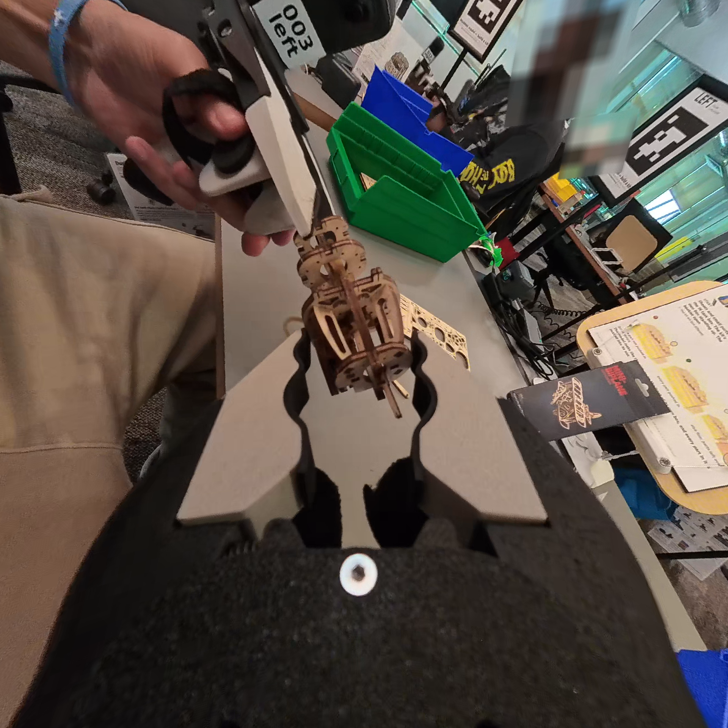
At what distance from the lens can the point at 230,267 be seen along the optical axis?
339 mm

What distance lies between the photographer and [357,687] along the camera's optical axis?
39 mm

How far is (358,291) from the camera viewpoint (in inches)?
5.00

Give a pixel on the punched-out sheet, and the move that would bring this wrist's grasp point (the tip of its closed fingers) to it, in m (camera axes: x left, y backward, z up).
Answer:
(437, 327), offset (-0.127, -0.373, 0.048)

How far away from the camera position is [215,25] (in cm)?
14.6

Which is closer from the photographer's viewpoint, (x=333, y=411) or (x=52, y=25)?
(x=52, y=25)

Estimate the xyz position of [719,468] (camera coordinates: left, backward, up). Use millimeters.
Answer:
(-508, -436, -149)

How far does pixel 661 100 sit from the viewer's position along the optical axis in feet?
14.808

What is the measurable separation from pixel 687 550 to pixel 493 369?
2198 mm

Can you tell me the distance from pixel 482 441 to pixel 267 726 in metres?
0.064

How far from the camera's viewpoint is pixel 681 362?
0.496 meters

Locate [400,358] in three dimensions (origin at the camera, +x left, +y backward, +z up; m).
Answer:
(-0.015, -0.123, 0.002)

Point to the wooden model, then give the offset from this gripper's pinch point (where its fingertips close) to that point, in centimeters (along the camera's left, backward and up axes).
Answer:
(354, 327), offset (0.3, 2.8, 0.0)

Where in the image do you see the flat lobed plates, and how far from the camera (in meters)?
(331, 252), 0.139 meters

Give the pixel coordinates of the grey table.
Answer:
[256, 287]

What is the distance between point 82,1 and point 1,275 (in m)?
0.200

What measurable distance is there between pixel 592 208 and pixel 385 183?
0.950 meters

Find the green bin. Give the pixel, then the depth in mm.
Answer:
(402, 193), 485 mm

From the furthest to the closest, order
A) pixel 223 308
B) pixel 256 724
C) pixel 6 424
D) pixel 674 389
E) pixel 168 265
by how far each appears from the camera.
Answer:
1. pixel 674 389
2. pixel 168 265
3. pixel 223 308
4. pixel 6 424
5. pixel 256 724

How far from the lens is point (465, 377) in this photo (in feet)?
0.334

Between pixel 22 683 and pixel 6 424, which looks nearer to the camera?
pixel 22 683

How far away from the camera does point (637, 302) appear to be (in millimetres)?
552

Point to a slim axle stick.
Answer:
(390, 397)
